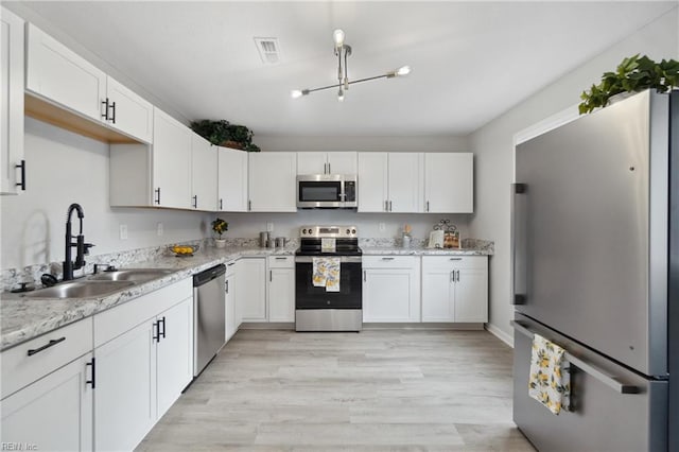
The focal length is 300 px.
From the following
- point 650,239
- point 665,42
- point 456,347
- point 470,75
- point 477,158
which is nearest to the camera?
point 650,239

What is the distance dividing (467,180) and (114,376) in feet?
12.7

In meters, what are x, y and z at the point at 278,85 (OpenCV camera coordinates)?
(-0.52, -1.19, 2.58)

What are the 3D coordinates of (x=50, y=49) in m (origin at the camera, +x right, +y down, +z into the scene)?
(-1.32, -0.80, 1.39)

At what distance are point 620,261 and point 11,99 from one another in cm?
244

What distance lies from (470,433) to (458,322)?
185cm

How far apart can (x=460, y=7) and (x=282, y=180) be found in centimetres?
270

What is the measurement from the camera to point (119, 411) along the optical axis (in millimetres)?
1435

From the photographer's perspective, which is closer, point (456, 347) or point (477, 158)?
point (456, 347)

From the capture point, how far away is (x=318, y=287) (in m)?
3.48

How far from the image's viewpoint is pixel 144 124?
2.14 metres

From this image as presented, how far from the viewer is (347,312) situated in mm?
3486

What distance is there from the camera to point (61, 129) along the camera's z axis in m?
1.86

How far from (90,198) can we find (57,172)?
282mm

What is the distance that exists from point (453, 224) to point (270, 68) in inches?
120

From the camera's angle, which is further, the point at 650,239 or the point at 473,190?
the point at 473,190

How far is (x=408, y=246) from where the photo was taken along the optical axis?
3932 millimetres

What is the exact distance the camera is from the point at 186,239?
3.44m

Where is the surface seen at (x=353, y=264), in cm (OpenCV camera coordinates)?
(16, 45, 350)

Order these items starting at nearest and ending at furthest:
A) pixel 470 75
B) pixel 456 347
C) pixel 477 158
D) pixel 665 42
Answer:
pixel 665 42 < pixel 470 75 < pixel 456 347 < pixel 477 158

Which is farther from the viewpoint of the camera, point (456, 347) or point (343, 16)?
point (456, 347)

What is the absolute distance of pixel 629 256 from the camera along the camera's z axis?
1.10 meters

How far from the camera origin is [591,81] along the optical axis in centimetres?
213
